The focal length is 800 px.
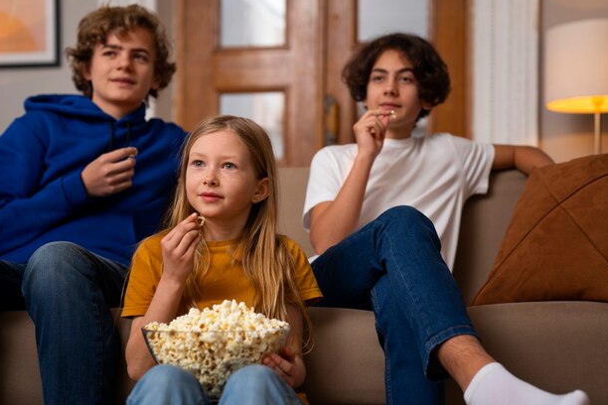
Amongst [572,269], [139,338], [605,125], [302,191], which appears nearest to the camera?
[139,338]

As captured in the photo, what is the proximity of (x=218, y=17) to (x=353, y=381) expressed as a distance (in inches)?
101

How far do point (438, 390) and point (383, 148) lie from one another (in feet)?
3.13

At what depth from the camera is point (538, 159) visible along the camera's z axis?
2279 millimetres

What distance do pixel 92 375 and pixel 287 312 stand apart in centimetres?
40

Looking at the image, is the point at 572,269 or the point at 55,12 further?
the point at 55,12

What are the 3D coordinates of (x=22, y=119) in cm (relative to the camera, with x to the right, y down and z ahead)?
(-75, -22, 211)

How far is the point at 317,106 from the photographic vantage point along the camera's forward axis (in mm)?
3720

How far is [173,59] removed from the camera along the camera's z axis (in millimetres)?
3807

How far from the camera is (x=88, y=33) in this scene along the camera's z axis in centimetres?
213

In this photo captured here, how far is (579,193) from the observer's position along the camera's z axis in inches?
77.6

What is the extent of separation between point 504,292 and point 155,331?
0.98 meters

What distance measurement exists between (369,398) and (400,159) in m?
0.81

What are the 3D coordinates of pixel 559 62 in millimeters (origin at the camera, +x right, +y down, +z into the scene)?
(948, -521, 2952)

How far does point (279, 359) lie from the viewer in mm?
1301

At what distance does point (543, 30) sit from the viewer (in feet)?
11.2

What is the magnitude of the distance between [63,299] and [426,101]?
1227 mm

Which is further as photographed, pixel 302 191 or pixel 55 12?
pixel 55 12

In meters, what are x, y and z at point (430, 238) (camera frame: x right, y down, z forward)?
(0.25, 0.07, 1.56)

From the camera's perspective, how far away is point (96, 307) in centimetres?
159

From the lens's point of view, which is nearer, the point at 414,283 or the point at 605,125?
the point at 414,283

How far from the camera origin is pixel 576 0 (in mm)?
3350

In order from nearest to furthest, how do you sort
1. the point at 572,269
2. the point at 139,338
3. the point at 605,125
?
the point at 139,338, the point at 572,269, the point at 605,125
